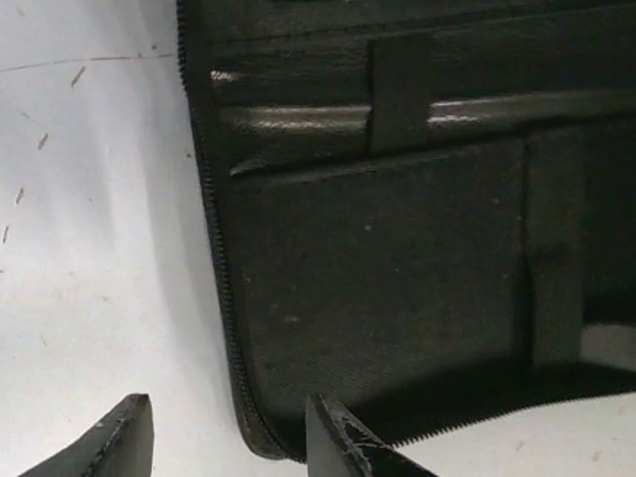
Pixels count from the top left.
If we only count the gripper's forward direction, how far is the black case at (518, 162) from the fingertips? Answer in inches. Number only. 3.0
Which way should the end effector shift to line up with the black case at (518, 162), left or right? right
